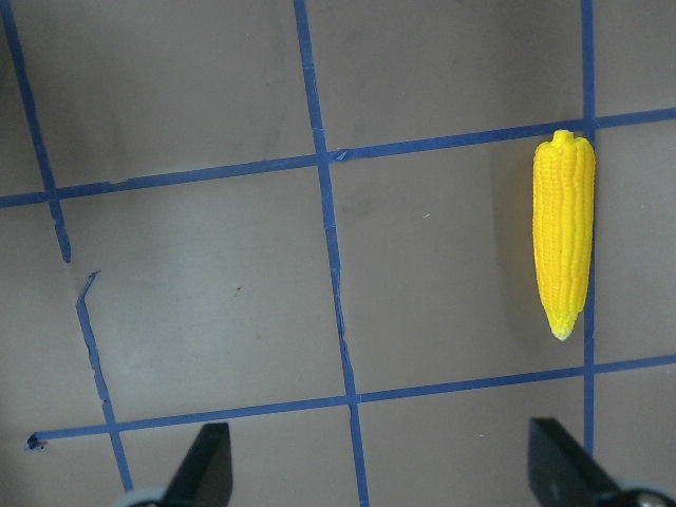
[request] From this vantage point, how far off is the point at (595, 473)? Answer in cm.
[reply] 11.3 centimetres
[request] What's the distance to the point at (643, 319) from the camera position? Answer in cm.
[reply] 47.5 centimetres
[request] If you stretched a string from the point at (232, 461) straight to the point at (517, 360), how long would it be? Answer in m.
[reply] 0.307 metres
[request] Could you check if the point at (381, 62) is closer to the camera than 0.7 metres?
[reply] yes
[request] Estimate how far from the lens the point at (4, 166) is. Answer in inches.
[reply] 17.0 inches
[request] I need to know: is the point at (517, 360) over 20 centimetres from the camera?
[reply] yes
